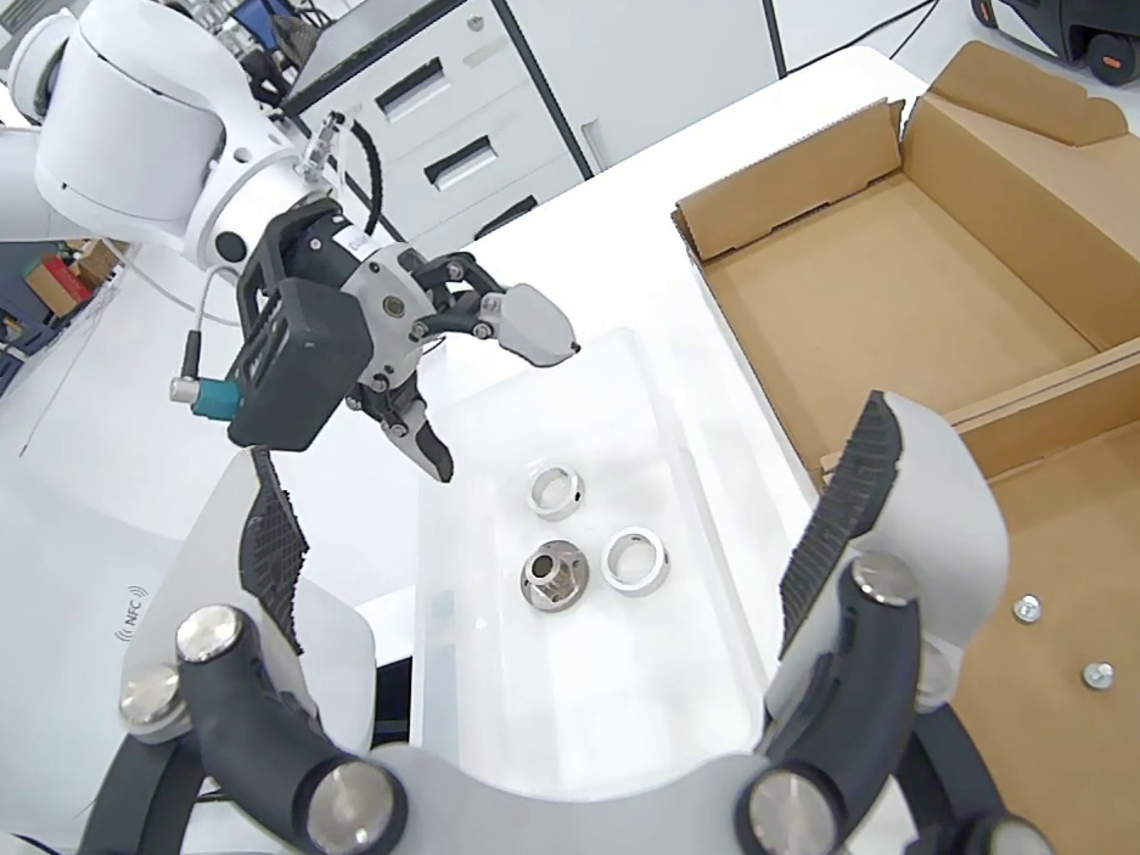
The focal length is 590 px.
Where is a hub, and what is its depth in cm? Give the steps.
Location: (556, 573)
Edge pixels: (529, 602), (580, 551)
Size in the image = √((580 - 529)² + (602 - 551)²) = 72 px
Real size ≈ 5.5 cm
Depth = focal length × real size / size in the image = 590 × 5.5 / 72 = 45.1 cm
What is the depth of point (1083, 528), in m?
0.317
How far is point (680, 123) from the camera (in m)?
1.035
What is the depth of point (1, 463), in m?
0.361
